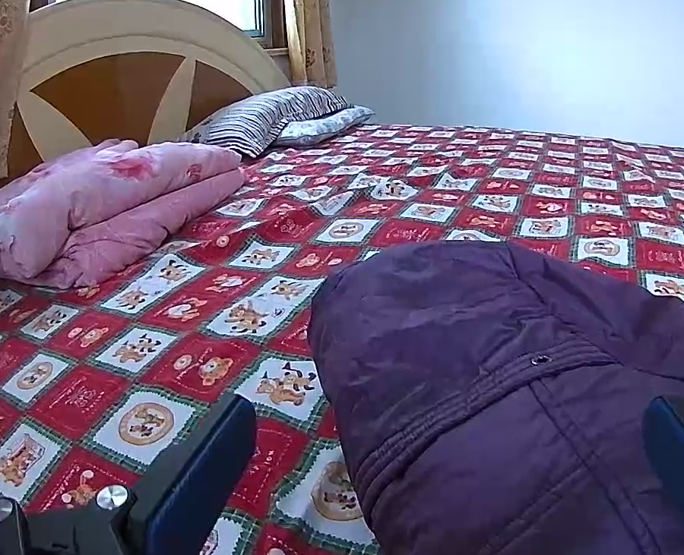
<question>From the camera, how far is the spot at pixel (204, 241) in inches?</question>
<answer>29.3 inches.</answer>
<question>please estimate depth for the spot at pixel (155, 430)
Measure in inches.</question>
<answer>14.4 inches.</answer>
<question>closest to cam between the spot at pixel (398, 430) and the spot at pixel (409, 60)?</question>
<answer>The spot at pixel (398, 430).</answer>
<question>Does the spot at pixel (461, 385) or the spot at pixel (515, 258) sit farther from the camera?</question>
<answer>The spot at pixel (515, 258).</answer>
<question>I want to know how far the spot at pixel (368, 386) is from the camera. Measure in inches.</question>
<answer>10.9 inches.</answer>
